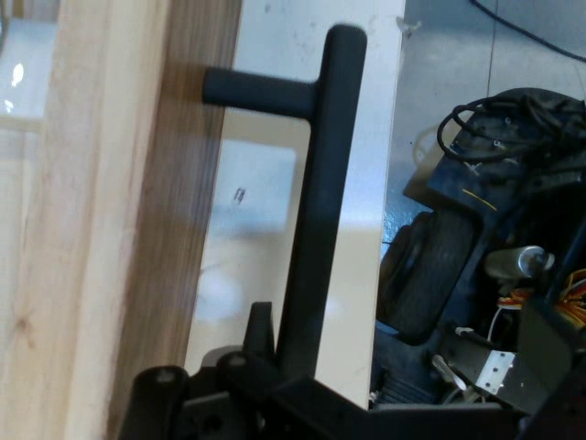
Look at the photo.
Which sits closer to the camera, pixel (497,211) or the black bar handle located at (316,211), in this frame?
The black bar handle located at (316,211)
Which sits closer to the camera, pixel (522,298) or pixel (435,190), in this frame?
Pixel (522,298)
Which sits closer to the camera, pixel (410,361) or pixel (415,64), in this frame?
Pixel (410,361)
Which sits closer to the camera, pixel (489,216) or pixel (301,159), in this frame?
Pixel (301,159)
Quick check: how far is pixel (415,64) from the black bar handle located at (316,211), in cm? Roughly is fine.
About 76 centimetres
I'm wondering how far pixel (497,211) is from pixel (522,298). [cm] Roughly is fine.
About 14 centimetres
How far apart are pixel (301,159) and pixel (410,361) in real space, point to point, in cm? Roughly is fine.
About 49 centimetres
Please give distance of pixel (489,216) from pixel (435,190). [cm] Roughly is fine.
About 7 centimetres
